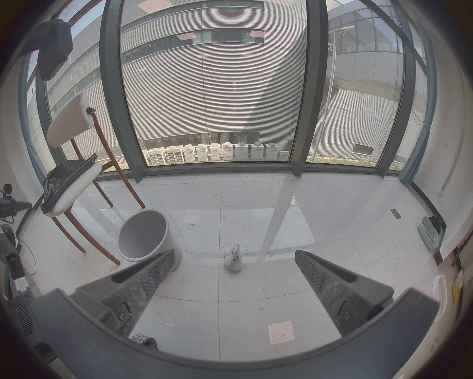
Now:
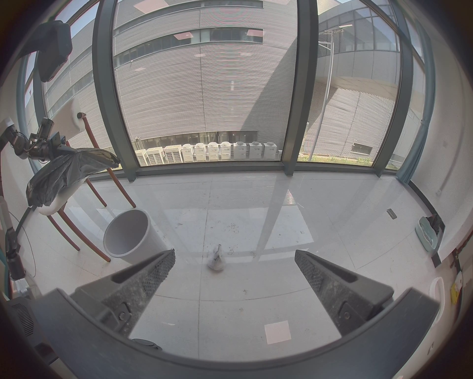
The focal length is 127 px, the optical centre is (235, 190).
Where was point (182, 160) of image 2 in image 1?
[183, 160]
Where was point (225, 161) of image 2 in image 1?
[226, 161]
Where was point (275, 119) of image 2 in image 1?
[277, 119]
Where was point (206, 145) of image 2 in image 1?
[208, 146]
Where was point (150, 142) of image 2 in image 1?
[152, 143]
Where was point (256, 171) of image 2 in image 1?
[258, 171]
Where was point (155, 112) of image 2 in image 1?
[156, 112]
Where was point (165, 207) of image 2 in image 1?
[171, 210]
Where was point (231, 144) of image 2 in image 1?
[233, 145]
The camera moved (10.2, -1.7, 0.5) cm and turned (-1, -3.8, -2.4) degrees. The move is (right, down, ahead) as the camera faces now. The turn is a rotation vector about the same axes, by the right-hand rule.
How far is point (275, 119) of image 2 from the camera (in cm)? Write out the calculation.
In image 1: (277, 119)
Lens distortion: too large to triangulate
Depth ~ 88.7 cm
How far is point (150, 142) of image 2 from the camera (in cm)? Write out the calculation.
In image 1: (152, 143)
Lens distortion: too large to triangulate
Depth ~ 92.5 cm
